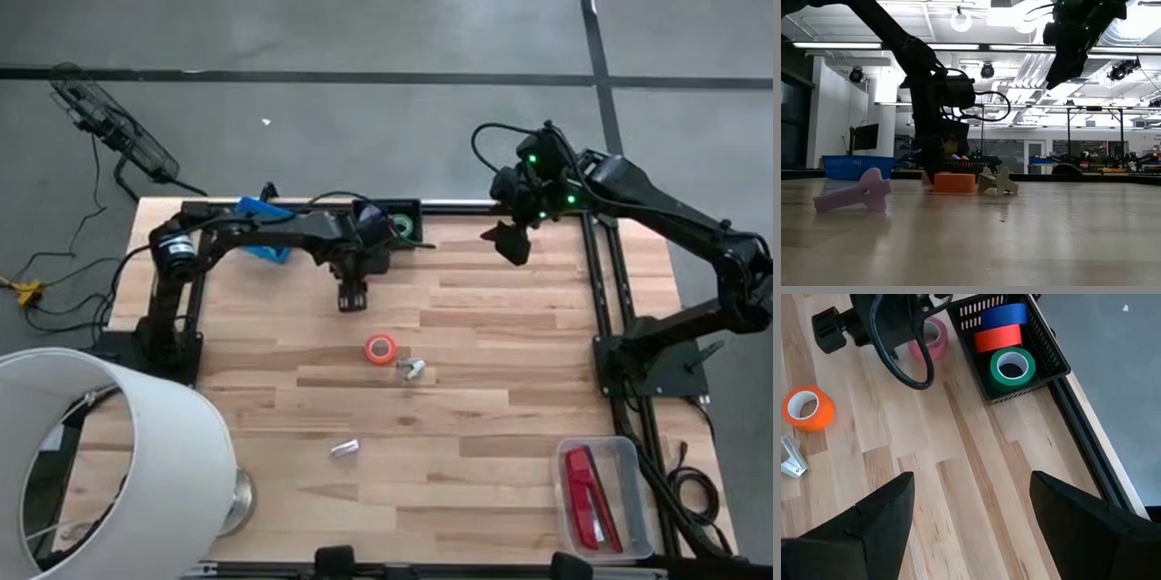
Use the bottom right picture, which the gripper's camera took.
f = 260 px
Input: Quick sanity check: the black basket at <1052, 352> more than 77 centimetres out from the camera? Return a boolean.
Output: false
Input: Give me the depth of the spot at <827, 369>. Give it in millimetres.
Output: approx. 373 millimetres
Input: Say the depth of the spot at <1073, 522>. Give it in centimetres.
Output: approx. 7.8 centimetres
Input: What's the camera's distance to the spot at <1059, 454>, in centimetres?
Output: approx. 34.4 centimetres
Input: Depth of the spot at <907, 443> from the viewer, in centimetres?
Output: approx. 34.2 centimetres
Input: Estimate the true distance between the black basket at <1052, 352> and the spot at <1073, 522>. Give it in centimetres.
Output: approx. 30.2 centimetres
